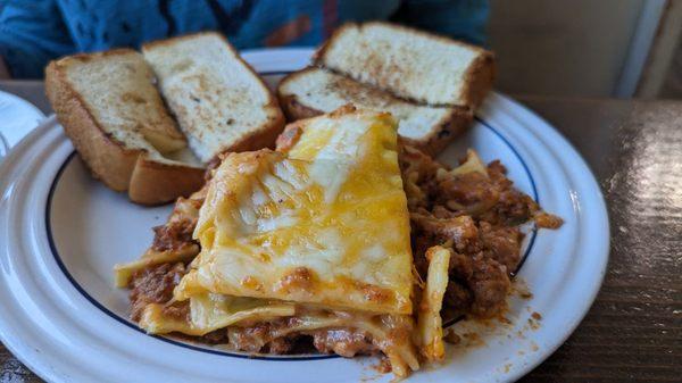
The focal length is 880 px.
camera proximity the food on plate at (334, 246) vs the bread slice with herbs at (364, 97):
The food on plate.
the spot at pixel (360, 319) distance from lens:
0.317 m.
the spot at pixel (417, 125) depth estimate:
0.457 m.
the spot at pixel (413, 105) depth:
0.476 m.
spatial distance the bread slice with herbs at (364, 97) to the food on plate at (334, 246):
0.180 m.
the spot at pixel (460, 183) z-depth:
0.397 m.
